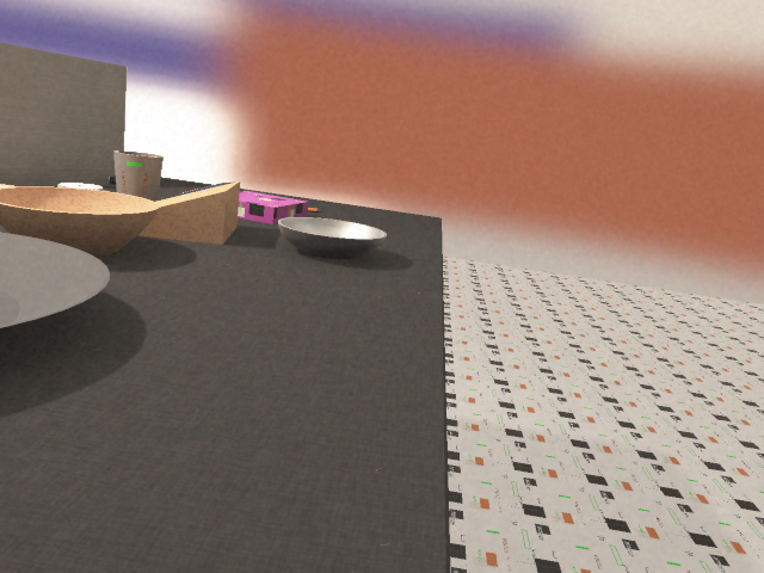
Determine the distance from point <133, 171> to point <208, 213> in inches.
7.0
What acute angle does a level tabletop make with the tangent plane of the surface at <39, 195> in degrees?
65
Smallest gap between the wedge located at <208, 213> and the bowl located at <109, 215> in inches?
0.8
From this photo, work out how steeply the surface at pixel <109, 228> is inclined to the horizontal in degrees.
57
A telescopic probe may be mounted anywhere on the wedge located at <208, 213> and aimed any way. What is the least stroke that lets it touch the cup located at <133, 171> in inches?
0.7
